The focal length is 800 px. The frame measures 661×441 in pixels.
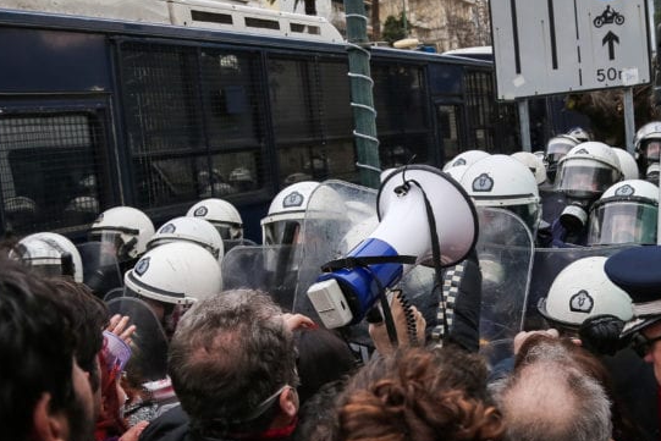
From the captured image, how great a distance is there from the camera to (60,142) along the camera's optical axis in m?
6.87

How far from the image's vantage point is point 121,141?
24.0 feet

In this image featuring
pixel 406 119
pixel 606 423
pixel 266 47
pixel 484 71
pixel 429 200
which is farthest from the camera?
pixel 484 71

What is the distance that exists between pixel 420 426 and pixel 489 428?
139 millimetres

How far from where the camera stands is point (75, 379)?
131cm

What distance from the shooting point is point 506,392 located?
2102mm

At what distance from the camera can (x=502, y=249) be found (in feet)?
12.3

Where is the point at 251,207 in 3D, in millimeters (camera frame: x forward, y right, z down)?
(8493, -826, -143)

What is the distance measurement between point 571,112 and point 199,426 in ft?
49.2

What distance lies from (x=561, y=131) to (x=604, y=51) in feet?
36.7

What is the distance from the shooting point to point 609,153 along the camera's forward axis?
6.71 meters

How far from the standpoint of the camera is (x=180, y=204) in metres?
7.70

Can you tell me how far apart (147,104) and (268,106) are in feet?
5.08

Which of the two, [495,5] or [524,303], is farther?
[495,5]

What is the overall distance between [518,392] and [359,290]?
0.91 meters

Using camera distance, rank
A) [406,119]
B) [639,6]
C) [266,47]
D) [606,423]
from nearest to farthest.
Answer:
[606,423], [639,6], [266,47], [406,119]

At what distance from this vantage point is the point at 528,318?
12.5 ft

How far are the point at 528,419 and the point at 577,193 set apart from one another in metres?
4.78

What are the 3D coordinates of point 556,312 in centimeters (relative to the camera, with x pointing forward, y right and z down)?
(338, 97, 39)

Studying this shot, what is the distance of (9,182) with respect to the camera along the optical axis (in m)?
6.44

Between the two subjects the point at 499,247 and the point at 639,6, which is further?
the point at 639,6

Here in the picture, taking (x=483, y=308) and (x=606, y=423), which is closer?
(x=606, y=423)

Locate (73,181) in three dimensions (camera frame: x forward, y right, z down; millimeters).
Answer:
(6918, -2159, -332)
